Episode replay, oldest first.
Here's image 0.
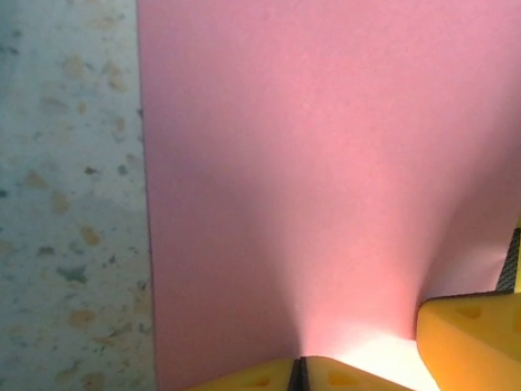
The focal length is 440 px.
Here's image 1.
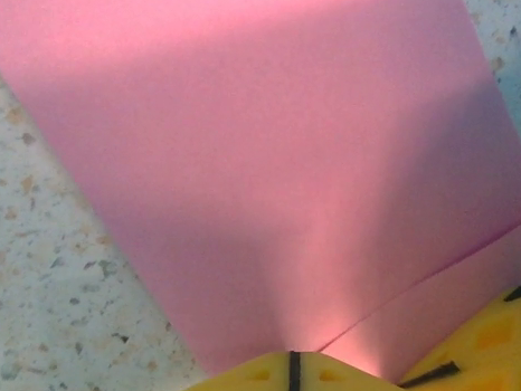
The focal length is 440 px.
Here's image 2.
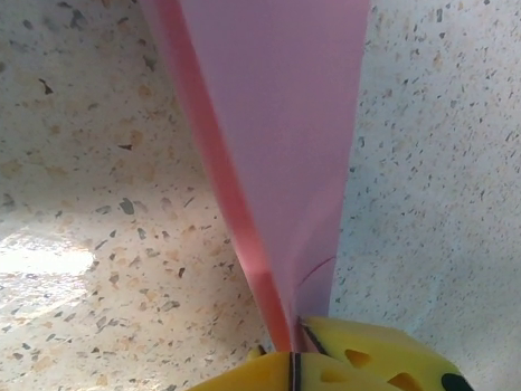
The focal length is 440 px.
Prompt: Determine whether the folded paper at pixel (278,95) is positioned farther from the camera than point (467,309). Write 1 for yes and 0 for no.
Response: 0

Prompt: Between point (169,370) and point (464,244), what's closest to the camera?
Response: Point (169,370)

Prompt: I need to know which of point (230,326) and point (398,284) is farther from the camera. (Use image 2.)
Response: Point (398,284)

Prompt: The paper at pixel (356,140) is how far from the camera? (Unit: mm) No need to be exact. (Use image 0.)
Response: 77 mm

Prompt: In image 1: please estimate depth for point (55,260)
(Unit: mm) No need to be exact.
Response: 89 mm

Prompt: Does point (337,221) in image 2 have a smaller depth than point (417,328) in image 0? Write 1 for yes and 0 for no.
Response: 0

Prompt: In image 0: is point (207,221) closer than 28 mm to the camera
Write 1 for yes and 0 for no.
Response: 0

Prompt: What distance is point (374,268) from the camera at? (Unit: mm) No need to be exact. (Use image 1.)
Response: 102 mm

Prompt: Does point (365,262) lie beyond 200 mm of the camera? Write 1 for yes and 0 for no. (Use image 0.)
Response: 0

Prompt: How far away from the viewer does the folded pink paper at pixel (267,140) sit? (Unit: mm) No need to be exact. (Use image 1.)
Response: 95 mm

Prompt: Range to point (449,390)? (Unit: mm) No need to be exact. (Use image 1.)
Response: 87 mm

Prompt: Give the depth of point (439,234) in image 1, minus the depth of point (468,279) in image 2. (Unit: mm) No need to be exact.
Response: -160 mm

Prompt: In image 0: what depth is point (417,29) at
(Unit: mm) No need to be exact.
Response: 76 mm

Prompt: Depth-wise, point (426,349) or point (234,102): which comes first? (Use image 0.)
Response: Point (234,102)

